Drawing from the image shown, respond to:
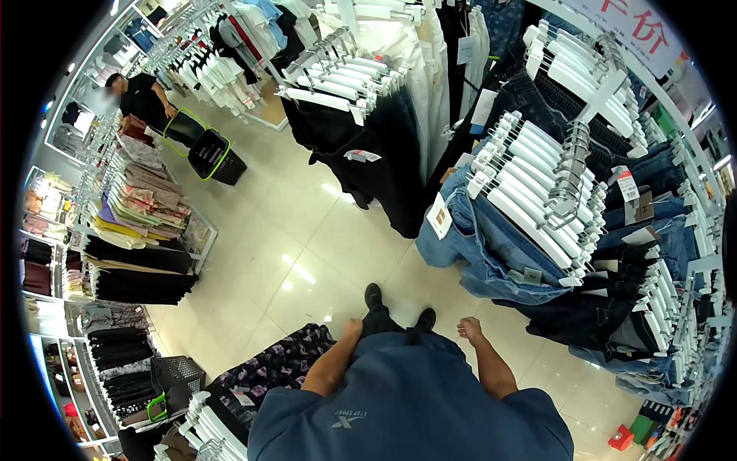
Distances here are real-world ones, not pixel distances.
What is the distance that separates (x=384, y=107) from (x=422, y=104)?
177 millimetres

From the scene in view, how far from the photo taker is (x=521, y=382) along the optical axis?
4.530 feet

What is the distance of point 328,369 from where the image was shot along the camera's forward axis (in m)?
0.47

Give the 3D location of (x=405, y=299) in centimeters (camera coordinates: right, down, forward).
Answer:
(15.9, 33.3, 147.7)

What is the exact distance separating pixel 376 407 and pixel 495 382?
32.0cm

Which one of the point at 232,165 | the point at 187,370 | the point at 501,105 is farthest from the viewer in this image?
the point at 232,165

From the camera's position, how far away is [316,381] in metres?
0.40

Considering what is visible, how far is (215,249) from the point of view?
1.87 metres

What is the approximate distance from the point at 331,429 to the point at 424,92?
2.351 ft

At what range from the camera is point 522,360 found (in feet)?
4.45

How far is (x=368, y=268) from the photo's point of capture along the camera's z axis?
159.4 centimetres

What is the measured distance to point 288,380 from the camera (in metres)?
0.72

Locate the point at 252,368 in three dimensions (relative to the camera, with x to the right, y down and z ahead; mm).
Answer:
(-427, 402, 624)

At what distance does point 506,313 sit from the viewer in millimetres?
1362

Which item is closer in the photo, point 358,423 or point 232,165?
point 358,423

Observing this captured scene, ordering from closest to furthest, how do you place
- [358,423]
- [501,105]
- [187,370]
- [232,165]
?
[358,423] < [501,105] < [187,370] < [232,165]

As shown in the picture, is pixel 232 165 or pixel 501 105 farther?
pixel 232 165

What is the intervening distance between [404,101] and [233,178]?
6.909 ft

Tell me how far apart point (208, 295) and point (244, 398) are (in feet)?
5.78

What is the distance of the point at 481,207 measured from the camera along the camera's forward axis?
0.42 m

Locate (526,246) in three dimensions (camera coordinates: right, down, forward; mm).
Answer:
(281, -2, 394)

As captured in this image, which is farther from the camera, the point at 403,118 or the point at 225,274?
the point at 225,274

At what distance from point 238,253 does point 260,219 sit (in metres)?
0.36
